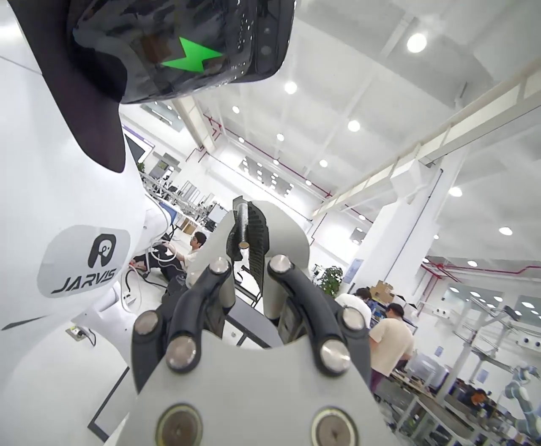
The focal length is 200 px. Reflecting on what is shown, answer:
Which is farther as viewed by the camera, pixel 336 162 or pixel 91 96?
pixel 336 162

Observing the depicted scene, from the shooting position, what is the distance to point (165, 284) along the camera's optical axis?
10.792ft

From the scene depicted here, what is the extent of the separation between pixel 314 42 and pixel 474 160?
3883 mm

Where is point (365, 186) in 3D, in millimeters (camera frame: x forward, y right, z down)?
(5620, 2902, -818)

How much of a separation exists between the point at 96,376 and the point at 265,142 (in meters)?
7.416

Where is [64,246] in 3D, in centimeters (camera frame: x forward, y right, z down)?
(14.7, -14.6, 2.3)

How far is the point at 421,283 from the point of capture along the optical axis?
25.210ft

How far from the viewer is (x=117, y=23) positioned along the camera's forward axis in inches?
6.42

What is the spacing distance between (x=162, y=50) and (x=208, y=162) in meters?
8.194

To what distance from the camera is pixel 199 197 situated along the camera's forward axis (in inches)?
293.29

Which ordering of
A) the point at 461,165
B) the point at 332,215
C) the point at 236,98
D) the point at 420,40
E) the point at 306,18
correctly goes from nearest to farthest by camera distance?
the point at 420,40
the point at 306,18
the point at 461,165
the point at 236,98
the point at 332,215

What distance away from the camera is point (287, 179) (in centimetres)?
816.0

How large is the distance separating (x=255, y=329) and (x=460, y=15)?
436.5cm

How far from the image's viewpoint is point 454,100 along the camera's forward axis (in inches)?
126.92

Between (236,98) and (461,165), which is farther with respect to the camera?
(236,98)

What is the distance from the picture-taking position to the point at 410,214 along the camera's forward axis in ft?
14.101

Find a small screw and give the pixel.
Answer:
[242, 228]

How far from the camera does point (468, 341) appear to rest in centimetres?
313.7
